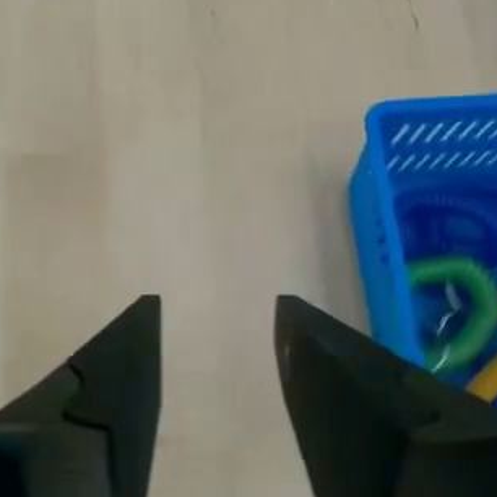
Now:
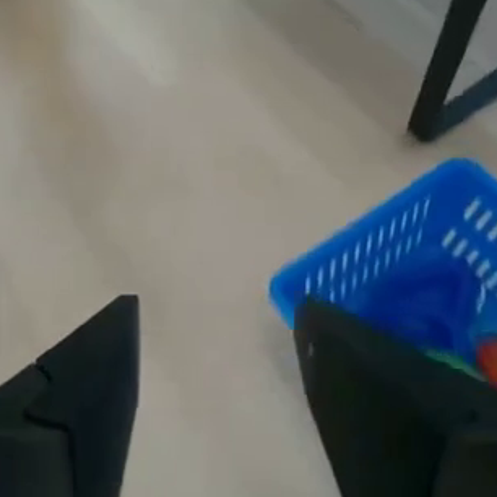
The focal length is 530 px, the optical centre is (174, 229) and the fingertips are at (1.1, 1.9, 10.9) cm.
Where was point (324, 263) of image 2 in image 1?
[429, 122]
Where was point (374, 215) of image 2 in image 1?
out of view
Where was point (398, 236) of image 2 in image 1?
out of view
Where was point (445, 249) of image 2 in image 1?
out of view
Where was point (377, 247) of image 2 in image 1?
[487, 138]
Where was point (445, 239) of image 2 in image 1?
out of view
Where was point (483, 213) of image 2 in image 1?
out of view
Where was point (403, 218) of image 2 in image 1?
out of view
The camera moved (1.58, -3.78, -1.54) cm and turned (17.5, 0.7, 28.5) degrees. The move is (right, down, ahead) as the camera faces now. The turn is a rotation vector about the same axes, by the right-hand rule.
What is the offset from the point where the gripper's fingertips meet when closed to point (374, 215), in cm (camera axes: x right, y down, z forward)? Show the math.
Match in image 1: out of view, so can't triangulate
Depth by eye ≈ 22.9 cm
Right of the camera = (x - centre x) * depth / focal length = (374 - 174) * 22.9 / 530 = 8.6 cm
Down from the camera = (y - centre y) * depth / focal length = (215 - 229) * 22.9 / 530 = -0.6 cm
From the fingertips = (right, down, depth) - fingertips = (8.6, -0.6, 22.9) - (1.1, 1.9, 10.9) = (7.5, -2.5, 12.0) cm
Would closing now pinch that exact spot? no
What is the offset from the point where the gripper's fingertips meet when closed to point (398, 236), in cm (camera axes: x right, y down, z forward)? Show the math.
Match in image 1: out of view, so can't triangulate
Depth by eye ≈ 24.6 cm
Right of the camera = (x - centre x) * depth / focal length = (398 - 174) * 24.6 / 530 = 10.4 cm
Down from the camera = (y - centre y) * depth / focal length = (236 - 229) * 24.6 / 530 = 0.3 cm
From the fingertips = (right, down, depth) - fingertips = (10.4, 0.3, 24.6) - (1.1, 1.9, 10.9) = (9.3, -1.6, 13.7) cm
Would closing now pinch that exact spot? no
